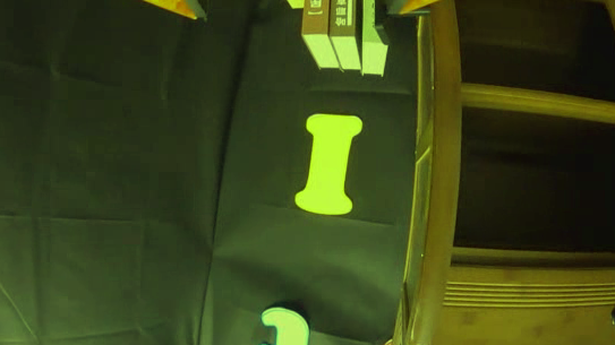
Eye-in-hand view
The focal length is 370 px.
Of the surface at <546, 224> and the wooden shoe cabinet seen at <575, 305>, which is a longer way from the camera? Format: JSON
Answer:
{"estimate": "surface at <546, 224>"}
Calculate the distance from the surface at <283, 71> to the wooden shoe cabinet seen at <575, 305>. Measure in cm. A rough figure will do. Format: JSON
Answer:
{"estimate_cm": 108}
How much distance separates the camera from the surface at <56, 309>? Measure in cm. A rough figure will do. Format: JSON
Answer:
{"estimate_cm": 69}
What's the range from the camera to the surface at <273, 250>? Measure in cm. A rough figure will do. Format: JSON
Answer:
{"estimate_cm": 109}
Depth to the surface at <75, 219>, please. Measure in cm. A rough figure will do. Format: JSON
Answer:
{"estimate_cm": 75}
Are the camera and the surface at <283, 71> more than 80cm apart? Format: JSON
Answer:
{"estimate": true}
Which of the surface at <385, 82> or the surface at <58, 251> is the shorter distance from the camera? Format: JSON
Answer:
{"estimate": "surface at <58, 251>"}
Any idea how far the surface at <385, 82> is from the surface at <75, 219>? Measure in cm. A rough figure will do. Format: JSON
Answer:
{"estimate_cm": 95}
